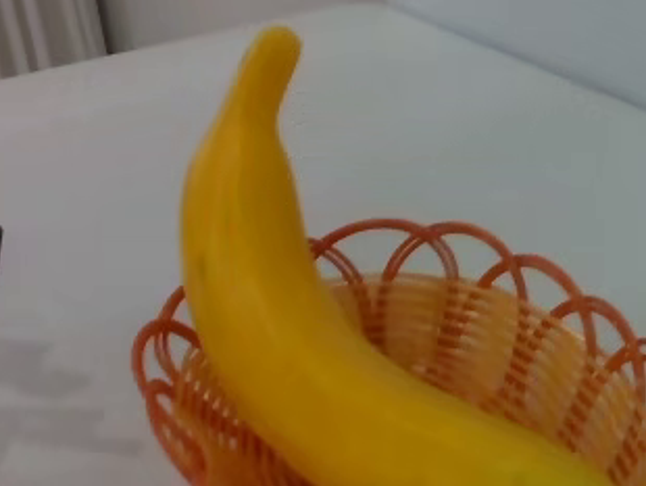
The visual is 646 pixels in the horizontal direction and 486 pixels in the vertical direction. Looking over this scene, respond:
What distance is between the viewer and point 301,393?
319mm

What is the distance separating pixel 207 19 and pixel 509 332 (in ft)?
3.172

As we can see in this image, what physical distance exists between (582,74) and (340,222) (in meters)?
0.193

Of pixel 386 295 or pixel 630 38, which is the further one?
pixel 630 38

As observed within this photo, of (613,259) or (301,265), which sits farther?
(613,259)

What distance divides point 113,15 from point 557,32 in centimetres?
104.6

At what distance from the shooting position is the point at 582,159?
0.559 m

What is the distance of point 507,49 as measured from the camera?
69.9 cm

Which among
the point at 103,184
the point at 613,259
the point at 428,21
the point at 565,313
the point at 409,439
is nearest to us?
the point at 409,439

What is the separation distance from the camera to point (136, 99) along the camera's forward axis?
682 mm

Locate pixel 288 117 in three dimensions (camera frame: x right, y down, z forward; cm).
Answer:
(-1.7, -6.2, 63.7)

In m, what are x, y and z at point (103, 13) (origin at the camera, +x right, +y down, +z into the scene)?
(-0.273, -0.287, 1.656)

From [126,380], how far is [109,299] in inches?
2.40

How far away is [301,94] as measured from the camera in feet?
2.191

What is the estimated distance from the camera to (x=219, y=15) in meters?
1.260

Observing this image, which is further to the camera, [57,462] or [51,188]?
[51,188]

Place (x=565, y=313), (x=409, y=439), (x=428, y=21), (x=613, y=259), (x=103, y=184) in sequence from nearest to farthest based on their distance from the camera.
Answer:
(x=409, y=439), (x=565, y=313), (x=613, y=259), (x=103, y=184), (x=428, y=21)

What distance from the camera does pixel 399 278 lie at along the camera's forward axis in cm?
41.0

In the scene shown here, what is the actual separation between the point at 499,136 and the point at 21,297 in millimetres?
232

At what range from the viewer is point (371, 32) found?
0.759 m

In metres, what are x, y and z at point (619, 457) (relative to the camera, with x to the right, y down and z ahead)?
(0.079, 0.058, 0.330)

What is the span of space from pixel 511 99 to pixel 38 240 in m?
0.246

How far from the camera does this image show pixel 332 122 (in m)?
0.629
